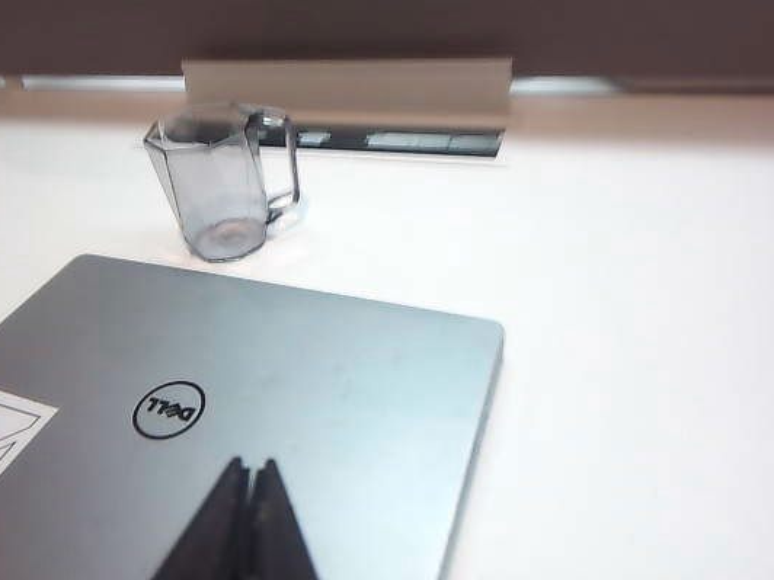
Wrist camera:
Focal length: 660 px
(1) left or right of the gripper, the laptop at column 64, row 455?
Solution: left
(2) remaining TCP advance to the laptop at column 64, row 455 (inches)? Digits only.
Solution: 6.7
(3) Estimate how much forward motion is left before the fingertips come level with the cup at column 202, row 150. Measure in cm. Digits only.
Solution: 34.9
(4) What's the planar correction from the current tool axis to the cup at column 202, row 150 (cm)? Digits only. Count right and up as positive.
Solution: (-7.6, -10.8)
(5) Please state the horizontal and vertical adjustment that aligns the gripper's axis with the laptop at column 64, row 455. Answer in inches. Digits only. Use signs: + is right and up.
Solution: (-5.0, -8.0)
